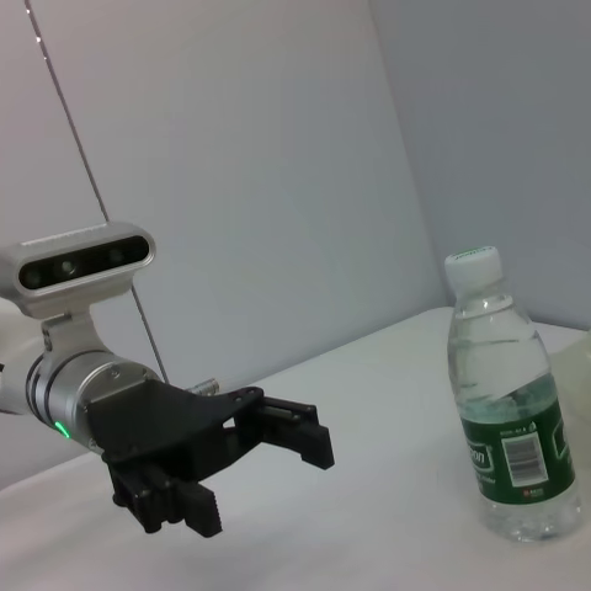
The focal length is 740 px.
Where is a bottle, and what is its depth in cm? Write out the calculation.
Position in the image: (499, 362)
Edge pixels: (471, 250), (540, 540)
Apparent size = √((540 - 471)² + (540 - 250)²) = 298 px
Real size ≈ 18.0 cm
Depth = focal length · real size / apparent size = 740 · 18.0 / 298 = 44.7 cm
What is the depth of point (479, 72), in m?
0.790
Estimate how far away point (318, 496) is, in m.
0.587
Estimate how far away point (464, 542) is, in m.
0.475
